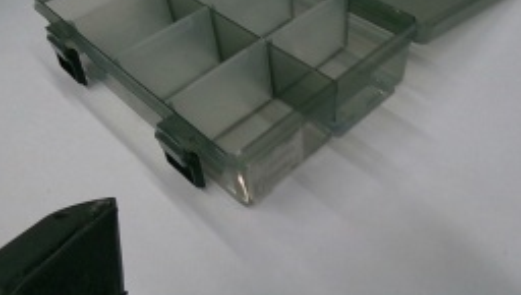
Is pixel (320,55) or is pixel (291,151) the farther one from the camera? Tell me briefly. When pixel (320,55) and pixel (291,151) are compared by camera distance, the farther is pixel (320,55).
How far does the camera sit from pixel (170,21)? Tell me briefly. Pixel (170,21) lies at roughly 30.6cm from the camera.
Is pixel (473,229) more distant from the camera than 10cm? Yes.
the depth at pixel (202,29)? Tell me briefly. Seen from the camera, pixel (202,29) lies at a depth of 26.3cm.
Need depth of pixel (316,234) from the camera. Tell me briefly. Along the camera's viewing axis, pixel (316,234) is 20.2cm out.
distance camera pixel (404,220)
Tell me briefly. In this image, the depth of pixel (404,220) is roughly 20.1cm.
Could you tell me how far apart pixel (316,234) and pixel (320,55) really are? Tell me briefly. As the crow flies, pixel (316,234) to pixel (320,55) is 12.0cm.
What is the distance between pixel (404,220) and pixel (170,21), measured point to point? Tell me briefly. The 3D distance between pixel (404,220) and pixel (170,21) comes to 20.2cm.
